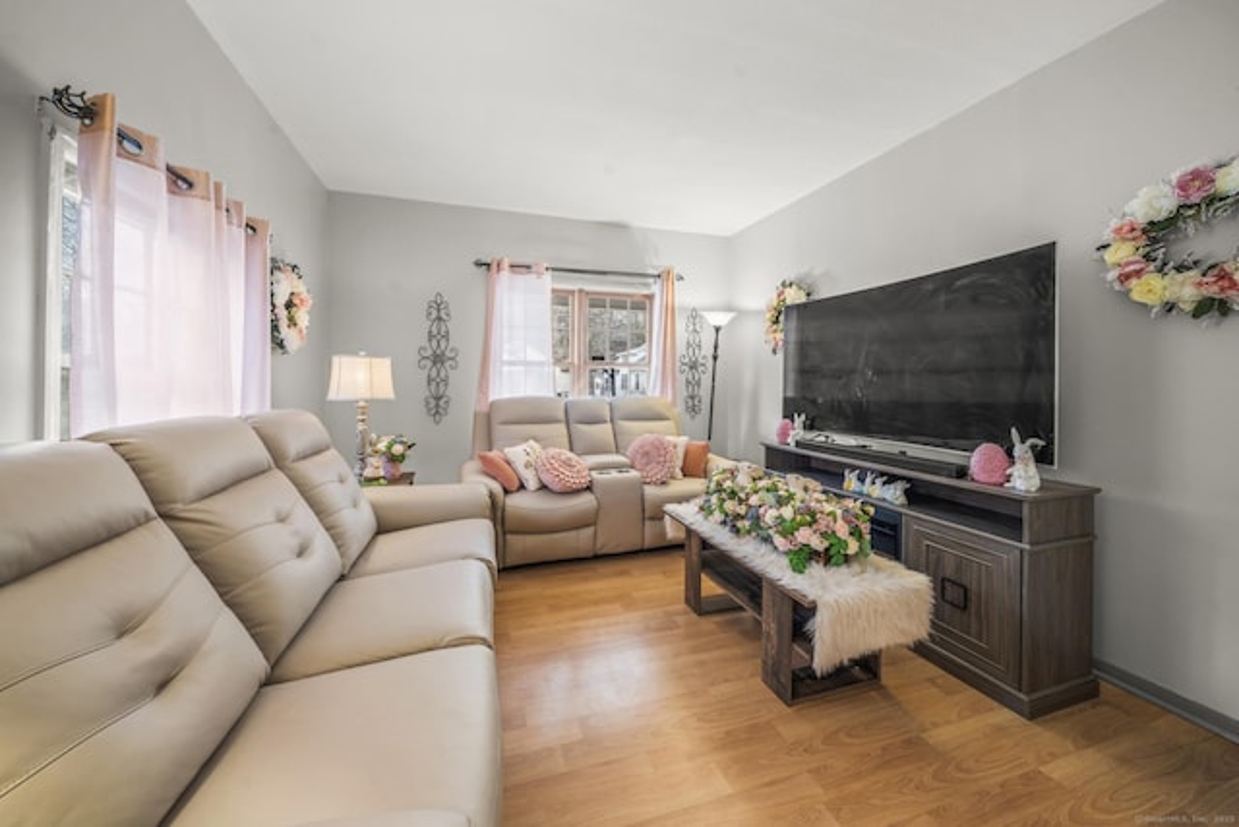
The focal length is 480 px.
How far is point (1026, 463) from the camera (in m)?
1.775
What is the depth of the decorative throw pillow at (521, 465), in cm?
309.0
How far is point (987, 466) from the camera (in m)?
1.892
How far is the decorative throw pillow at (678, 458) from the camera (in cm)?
349.4
